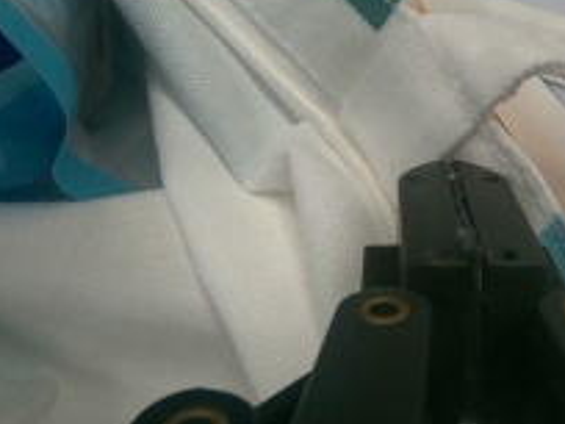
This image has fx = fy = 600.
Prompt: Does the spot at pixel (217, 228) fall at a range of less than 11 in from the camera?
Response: yep

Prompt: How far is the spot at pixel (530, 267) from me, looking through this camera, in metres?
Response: 0.07 m

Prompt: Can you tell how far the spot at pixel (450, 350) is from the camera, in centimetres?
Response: 8 cm

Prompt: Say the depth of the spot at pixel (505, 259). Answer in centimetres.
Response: 8 cm

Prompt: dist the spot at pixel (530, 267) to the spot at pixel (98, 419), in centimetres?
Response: 9 cm

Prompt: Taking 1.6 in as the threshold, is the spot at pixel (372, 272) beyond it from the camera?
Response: yep

